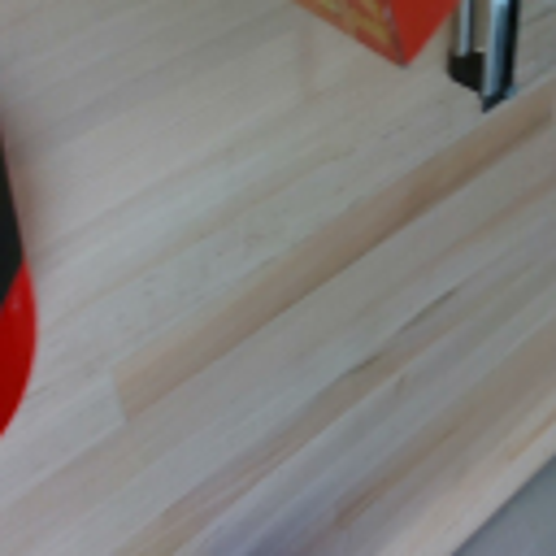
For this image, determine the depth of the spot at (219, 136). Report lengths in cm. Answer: 31.7
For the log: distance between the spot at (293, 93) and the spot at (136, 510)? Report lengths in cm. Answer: 23.6
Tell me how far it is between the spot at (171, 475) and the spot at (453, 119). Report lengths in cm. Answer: 28.3
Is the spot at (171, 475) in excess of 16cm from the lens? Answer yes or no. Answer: yes
